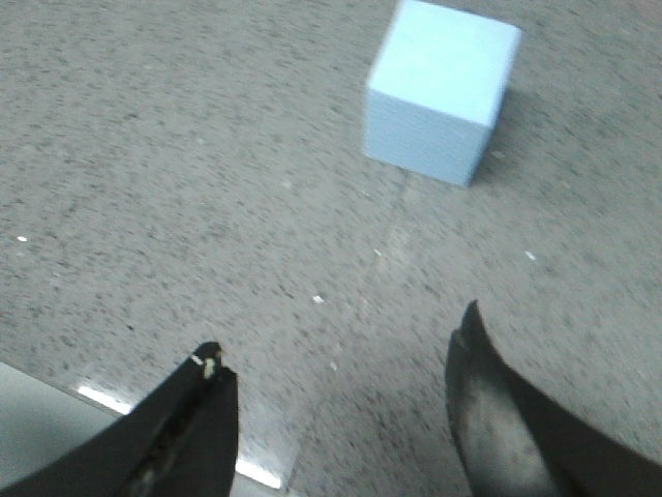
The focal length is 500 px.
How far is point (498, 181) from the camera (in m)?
0.276
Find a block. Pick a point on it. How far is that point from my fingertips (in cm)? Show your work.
Where the fingertips would meet: pixel (337, 375), depth ≈ 11.7 cm
Block: pixel (438, 80), depth ≈ 23.2 cm
Forward = object depth - fingertip depth = 23.2 - 11.7 = 11.5 cm
Right of the fingertips ≈ 4.6 cm
Down from the fingertips ≈ -10.4 cm
Distance = √(forward² + right² + down²) = √(11.5² + 4.6² + (-10.4)²) = 16.2 cm
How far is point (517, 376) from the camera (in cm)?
9.3
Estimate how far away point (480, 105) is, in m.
0.226
